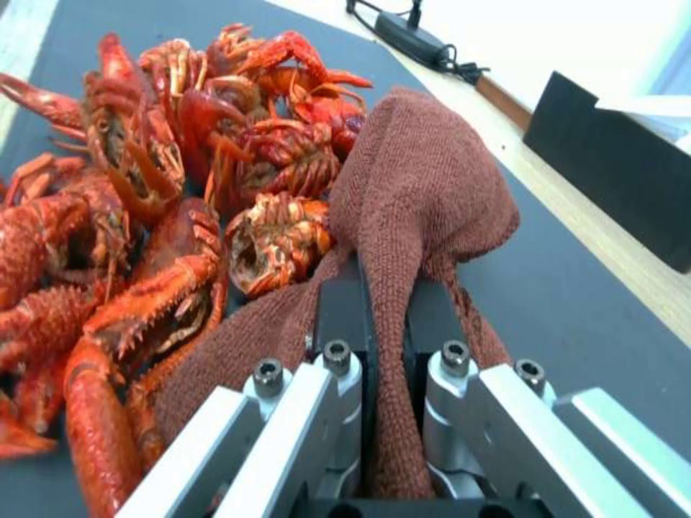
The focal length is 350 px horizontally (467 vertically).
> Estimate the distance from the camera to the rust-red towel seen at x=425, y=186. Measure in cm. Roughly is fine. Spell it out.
twelve centimetres
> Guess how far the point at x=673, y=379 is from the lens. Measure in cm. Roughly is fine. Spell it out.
twenty-three centimetres
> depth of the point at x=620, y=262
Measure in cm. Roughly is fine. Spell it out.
thirty-four centimetres
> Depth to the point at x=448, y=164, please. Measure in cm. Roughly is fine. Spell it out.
thirteen centimetres
